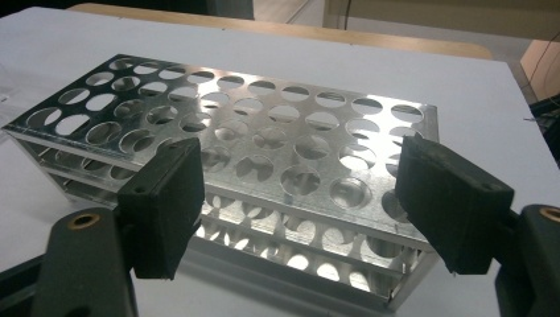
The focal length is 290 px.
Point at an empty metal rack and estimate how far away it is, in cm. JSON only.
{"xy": [251, 159], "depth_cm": 14.5}
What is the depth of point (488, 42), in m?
1.921
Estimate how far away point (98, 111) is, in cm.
17.5
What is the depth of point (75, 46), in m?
0.414
